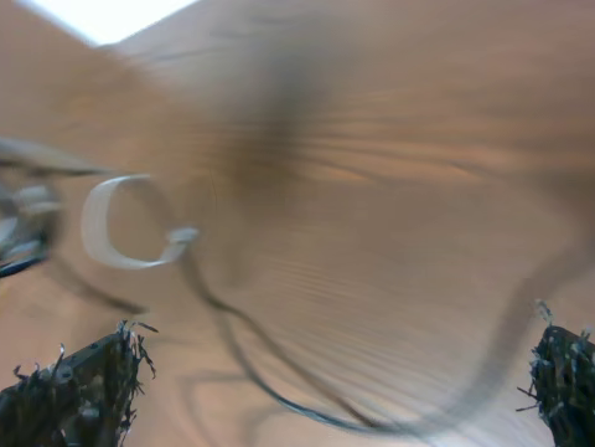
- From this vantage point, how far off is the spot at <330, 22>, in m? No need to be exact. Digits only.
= 0.44
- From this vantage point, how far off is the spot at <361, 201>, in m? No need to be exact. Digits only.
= 0.33
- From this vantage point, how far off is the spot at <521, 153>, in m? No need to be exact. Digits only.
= 0.26
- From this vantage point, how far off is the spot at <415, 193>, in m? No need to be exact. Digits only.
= 0.30
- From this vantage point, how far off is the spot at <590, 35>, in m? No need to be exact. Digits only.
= 0.25
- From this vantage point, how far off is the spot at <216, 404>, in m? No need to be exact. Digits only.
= 0.37
